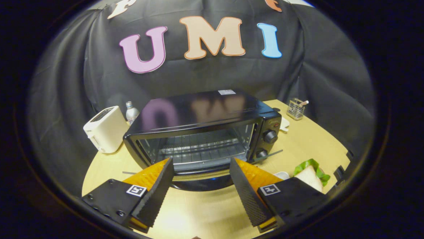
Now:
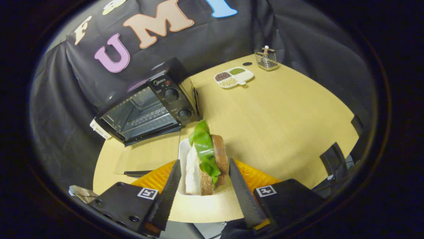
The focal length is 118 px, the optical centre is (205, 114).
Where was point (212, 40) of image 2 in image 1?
[252, 78]
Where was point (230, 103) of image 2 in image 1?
[280, 146]
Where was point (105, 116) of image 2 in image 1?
[142, 138]
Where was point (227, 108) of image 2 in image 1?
[280, 151]
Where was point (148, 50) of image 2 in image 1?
[189, 63]
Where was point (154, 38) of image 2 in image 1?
[204, 52]
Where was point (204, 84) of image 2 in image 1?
hidden
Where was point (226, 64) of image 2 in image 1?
hidden
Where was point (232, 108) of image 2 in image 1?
[284, 151]
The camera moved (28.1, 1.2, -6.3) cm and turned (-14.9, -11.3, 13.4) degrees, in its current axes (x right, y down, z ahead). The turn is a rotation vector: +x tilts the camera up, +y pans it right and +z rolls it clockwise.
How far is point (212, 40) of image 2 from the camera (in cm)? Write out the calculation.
Same point in image 1: (252, 78)
Lens distortion: too large to triangulate
Depth ≈ 56.6 cm
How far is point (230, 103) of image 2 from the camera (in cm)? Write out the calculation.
Same point in image 1: (280, 146)
Lens distortion: too large to triangulate
Depth ≈ 37.6 cm
